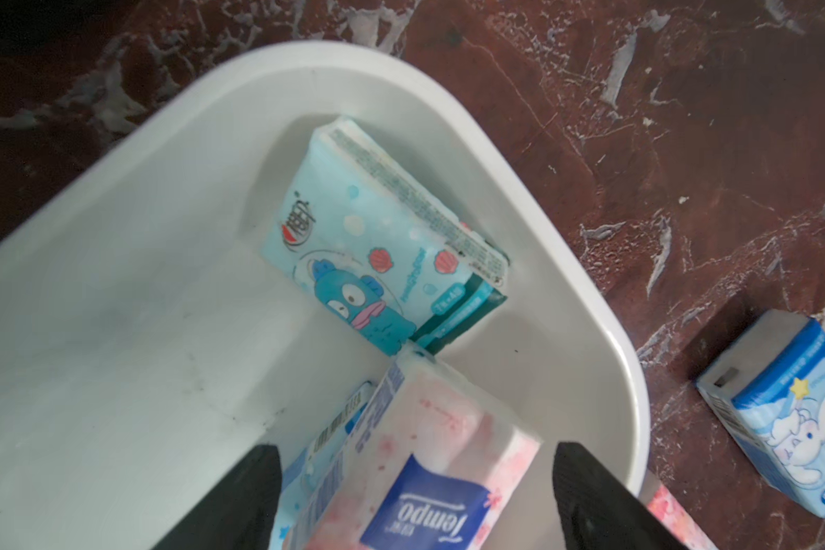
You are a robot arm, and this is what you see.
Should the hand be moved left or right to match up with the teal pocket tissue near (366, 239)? left
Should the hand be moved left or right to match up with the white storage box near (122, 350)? left
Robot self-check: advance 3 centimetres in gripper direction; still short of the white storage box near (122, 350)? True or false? True
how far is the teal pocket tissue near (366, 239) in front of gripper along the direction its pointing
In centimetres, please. 3.5
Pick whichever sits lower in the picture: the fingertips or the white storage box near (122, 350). The fingertips
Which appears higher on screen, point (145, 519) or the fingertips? The fingertips
